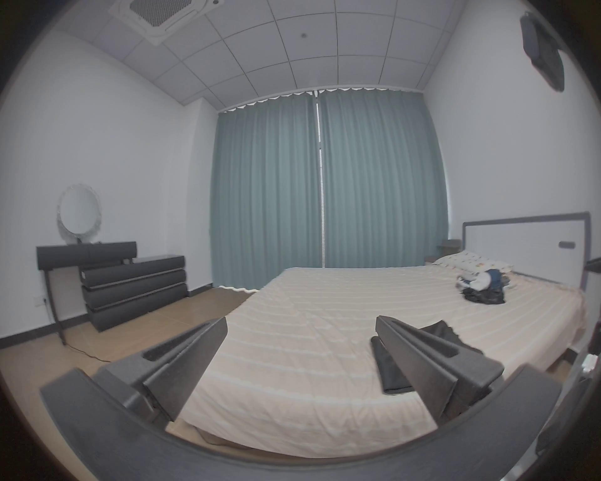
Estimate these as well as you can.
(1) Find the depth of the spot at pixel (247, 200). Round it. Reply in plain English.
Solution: Roughly 2.1 meters.
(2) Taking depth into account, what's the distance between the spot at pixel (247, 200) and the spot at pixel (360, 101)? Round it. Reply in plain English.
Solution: They're about 2.2 meters apart.
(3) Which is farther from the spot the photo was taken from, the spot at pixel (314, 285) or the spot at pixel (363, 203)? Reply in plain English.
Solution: The spot at pixel (363, 203) is the more distant one.
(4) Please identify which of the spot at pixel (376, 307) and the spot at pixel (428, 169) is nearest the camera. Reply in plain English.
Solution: The spot at pixel (376, 307) is the nearer one.
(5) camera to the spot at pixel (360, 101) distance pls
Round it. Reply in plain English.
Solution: It's about 1.8 meters away.
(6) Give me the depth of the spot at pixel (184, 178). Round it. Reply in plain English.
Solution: Roughly 1.8 meters from the viewpoint.
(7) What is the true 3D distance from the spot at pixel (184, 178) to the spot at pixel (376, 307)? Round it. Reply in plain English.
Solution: I get 2.4 meters.
